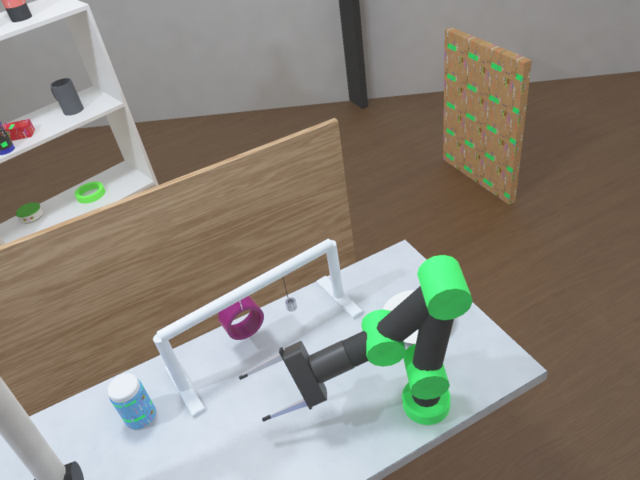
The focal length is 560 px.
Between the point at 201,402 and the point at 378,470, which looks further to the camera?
the point at 201,402

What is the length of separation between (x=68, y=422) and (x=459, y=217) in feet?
6.473

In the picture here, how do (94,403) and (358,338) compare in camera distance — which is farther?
(94,403)

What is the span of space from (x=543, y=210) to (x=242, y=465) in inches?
80.55

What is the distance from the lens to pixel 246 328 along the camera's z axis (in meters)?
1.295

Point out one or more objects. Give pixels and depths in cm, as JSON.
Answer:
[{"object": "jar", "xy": [131, 401], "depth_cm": 112.9}]

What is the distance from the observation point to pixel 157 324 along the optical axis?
1.734 meters

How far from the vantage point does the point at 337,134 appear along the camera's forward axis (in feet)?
5.476

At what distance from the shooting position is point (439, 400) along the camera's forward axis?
3.632 feet

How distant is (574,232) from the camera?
8.231 feet

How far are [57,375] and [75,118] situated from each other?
0.817 metres

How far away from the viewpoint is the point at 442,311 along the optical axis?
90.4cm

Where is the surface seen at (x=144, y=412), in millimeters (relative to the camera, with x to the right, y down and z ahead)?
(-364, 358, 1166)

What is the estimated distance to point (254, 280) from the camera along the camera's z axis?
1206 mm

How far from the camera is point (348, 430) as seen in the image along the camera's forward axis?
44.22 inches

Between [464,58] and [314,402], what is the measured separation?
2.005 m

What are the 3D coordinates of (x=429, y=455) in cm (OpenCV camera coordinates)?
(35.3, 69.7, 181.6)

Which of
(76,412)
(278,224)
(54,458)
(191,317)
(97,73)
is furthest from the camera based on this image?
(97,73)
